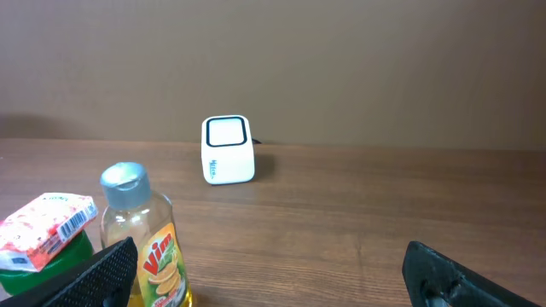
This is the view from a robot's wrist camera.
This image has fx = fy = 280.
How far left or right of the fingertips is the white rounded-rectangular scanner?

For the white rounded-rectangular scanner: 0.081 m left.

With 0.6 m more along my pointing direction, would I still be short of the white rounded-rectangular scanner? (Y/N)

N

